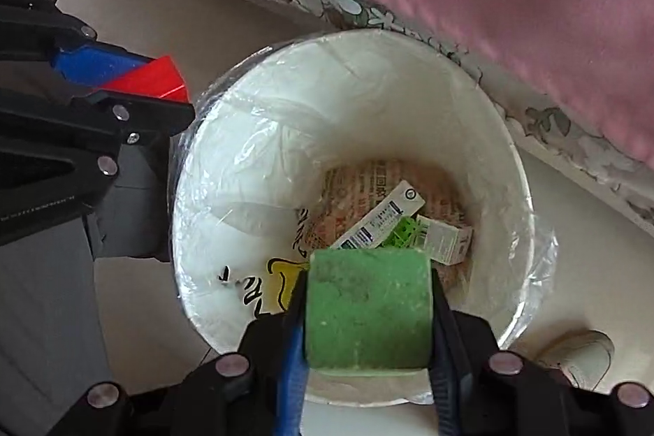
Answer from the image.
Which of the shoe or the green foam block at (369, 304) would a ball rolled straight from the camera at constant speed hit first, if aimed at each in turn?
the green foam block

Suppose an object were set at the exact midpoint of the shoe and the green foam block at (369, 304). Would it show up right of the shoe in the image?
no

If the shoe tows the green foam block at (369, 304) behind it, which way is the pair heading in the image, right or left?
right

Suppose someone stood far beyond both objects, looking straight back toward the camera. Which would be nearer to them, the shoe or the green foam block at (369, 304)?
the shoe

